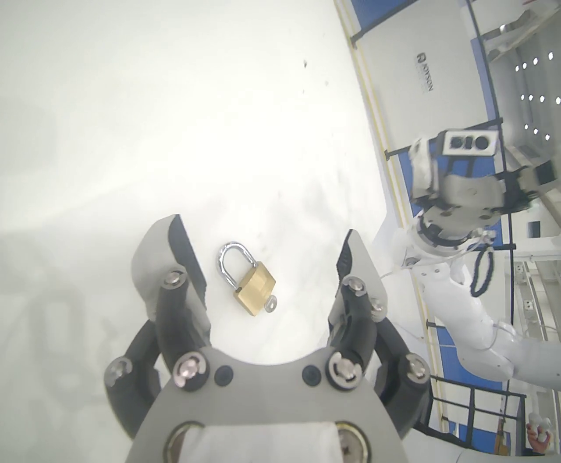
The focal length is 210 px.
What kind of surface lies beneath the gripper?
It is a plain, white, flat surface.
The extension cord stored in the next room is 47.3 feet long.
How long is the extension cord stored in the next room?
The extension cord is 47.3 feet long.
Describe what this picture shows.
A robot gripper is poised over a brass padlock on a white surface, with another robot arm and blue and white panels off to the right.
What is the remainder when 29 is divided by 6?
The remainder is 5
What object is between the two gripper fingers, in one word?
Padlock
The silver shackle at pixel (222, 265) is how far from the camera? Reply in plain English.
Depth: 0.197 m.
